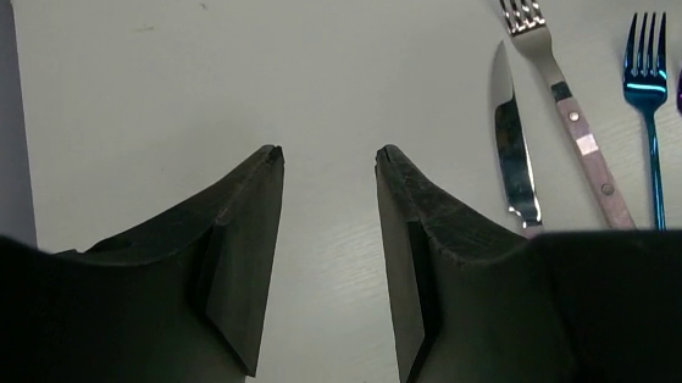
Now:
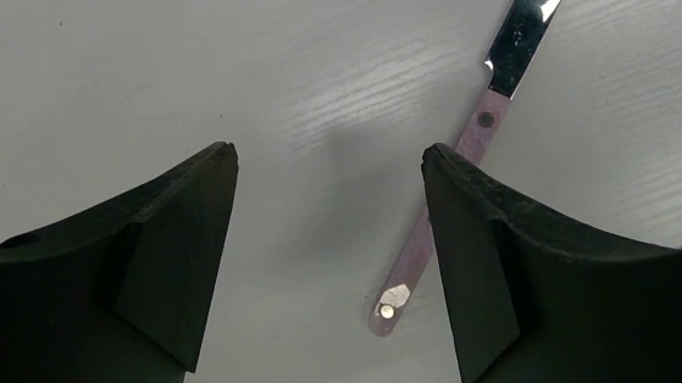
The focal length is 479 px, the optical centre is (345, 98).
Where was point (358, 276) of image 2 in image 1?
[359, 364]
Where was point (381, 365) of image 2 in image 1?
out of view
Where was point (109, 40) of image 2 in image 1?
[193, 182]
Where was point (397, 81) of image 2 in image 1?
hidden
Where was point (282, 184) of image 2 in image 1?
[307, 290]
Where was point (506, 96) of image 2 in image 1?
hidden
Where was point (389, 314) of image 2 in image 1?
out of view
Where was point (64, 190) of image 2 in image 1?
hidden
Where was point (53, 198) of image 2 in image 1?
hidden
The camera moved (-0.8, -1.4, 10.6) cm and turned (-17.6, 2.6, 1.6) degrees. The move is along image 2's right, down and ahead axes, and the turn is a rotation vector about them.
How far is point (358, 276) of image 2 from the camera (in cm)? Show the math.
Same point in image 1: (359, 364)
Lens distortion: small
Corrected for the turn = (359, 364) rotated by (17.6, -2.6, -1.6) degrees = (341, 195)
Shift in y = 195 - 276 = -81 px
Pixels from centre = 195 - 98 = 97 px
Depth = (focal length * move down - pixels from centre * move ahead) / shift = (479 * (-1.4) - 97 * 10.6) / (-81) = (-670.6 - 1028.2) / (-81) = -1698.8 / (-81) = 21.0 cm
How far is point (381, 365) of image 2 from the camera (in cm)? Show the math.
Same point in image 1: out of view, so can't triangulate
Depth ≈ 21.1 cm
